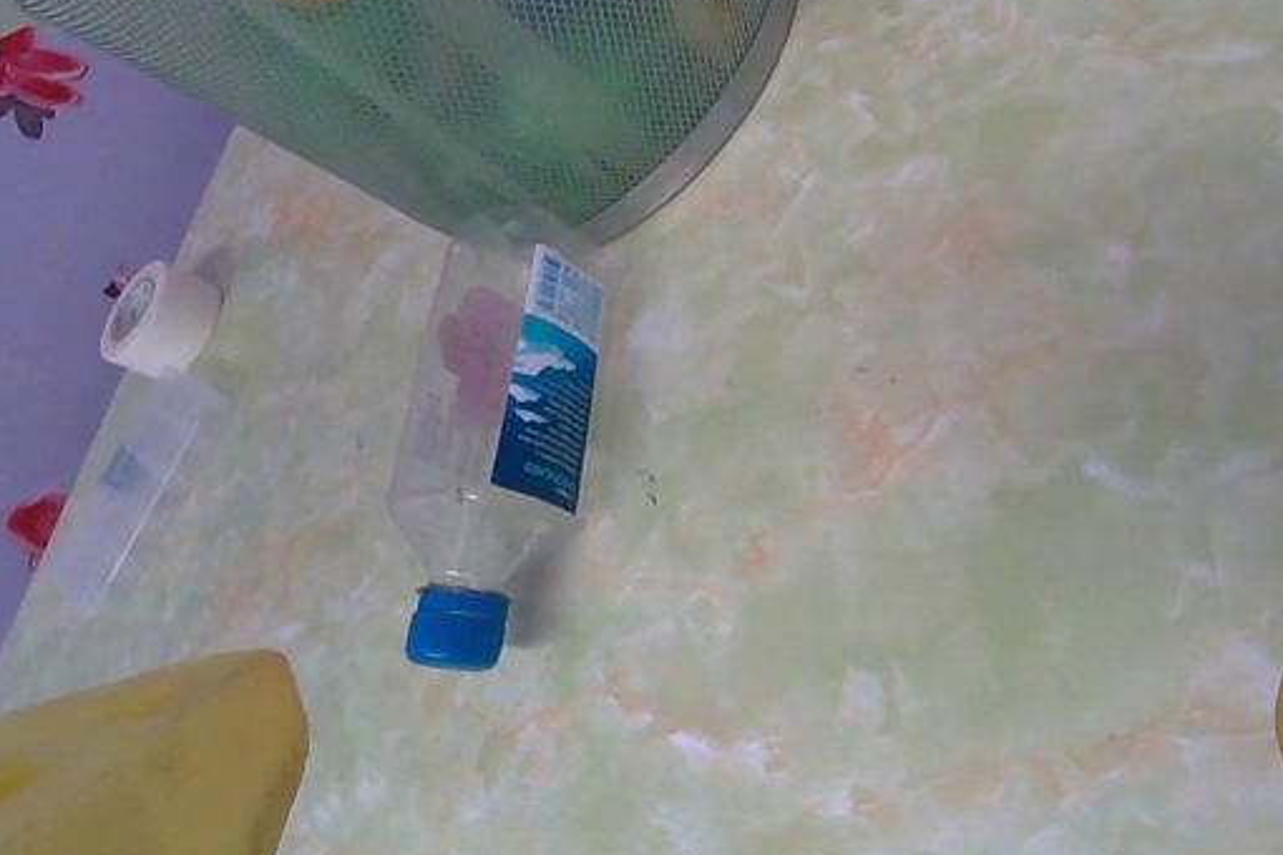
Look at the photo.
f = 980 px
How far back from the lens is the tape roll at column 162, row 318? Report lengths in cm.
about 57.6 centimeters
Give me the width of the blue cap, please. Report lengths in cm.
about 2.9 centimeters
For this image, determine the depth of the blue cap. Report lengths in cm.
about 31.1 centimeters
